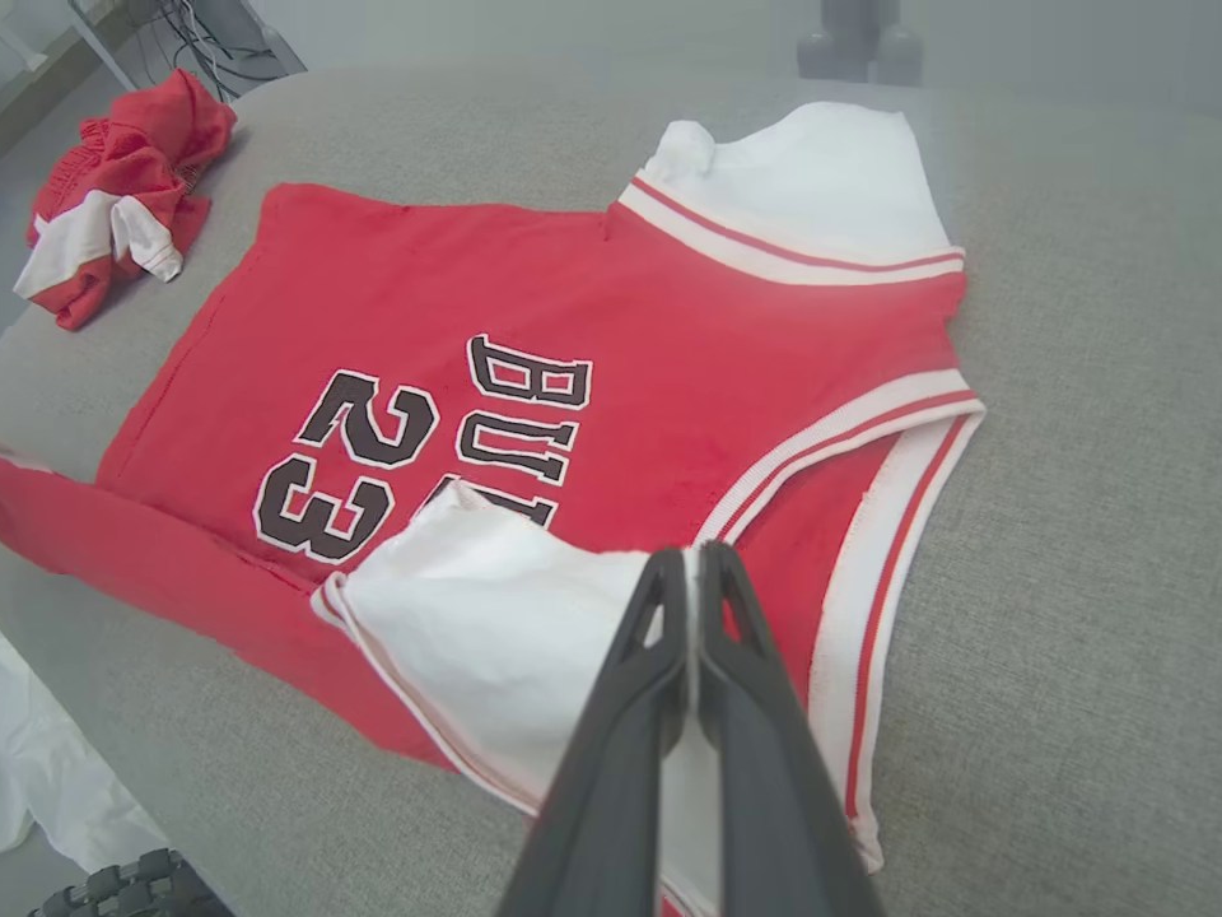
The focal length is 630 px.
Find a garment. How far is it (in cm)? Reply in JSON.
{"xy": [116, 224], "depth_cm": 38.3}
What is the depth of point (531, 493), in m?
0.238
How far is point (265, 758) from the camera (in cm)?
24.0
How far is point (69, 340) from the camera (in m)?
0.412
